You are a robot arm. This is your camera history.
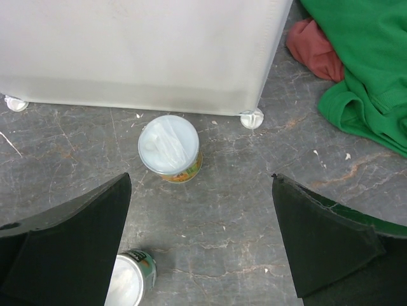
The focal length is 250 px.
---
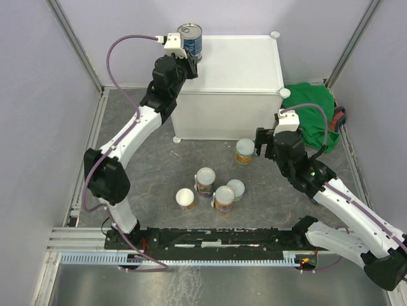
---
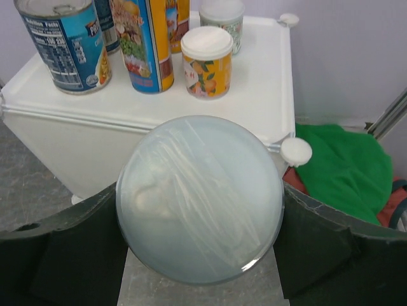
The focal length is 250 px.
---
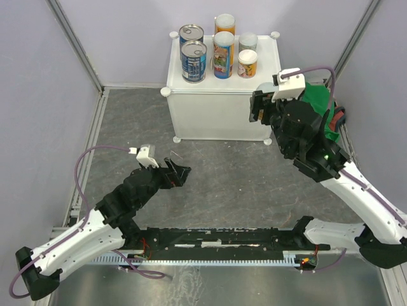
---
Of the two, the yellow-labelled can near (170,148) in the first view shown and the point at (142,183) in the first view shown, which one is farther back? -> point at (142,183) in the first view shown
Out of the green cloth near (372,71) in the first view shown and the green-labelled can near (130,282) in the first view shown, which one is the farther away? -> green cloth
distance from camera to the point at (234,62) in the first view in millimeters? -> 255
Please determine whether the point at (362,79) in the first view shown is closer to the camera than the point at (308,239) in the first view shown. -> no
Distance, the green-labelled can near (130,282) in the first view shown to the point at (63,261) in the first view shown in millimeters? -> 230
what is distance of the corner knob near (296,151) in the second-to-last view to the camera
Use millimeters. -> 286
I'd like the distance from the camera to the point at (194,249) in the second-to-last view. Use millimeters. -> 103
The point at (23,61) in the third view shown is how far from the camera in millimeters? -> 718
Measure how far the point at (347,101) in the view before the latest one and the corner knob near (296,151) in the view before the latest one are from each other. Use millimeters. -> 487
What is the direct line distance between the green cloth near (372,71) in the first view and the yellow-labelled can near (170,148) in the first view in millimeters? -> 295
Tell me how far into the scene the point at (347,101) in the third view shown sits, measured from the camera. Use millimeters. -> 661
